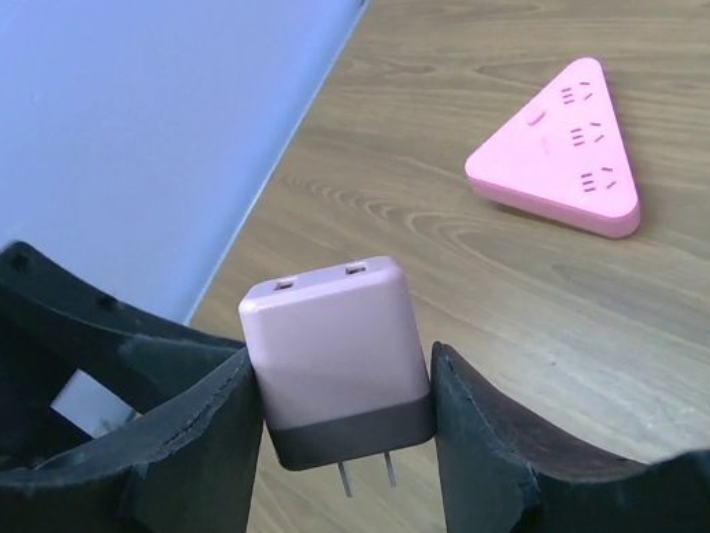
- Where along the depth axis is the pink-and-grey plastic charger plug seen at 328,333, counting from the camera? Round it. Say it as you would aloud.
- twelve centimetres
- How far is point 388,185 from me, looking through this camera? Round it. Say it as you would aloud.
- fifty-five centimetres
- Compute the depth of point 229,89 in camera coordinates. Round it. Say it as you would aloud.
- sixty-nine centimetres
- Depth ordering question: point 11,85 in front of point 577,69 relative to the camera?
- no
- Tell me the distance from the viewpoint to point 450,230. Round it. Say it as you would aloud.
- forty-eight centimetres
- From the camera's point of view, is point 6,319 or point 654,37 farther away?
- point 654,37
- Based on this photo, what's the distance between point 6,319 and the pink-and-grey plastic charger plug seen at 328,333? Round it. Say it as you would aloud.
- fourteen centimetres
